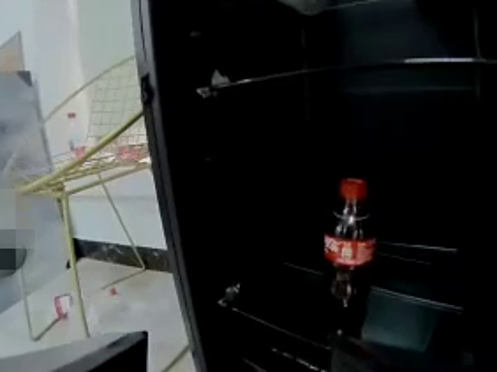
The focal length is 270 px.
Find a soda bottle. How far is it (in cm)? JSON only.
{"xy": [351, 245], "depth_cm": 27.4}
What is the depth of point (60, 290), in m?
0.879
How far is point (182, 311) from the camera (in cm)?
34.5
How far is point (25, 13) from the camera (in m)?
0.773
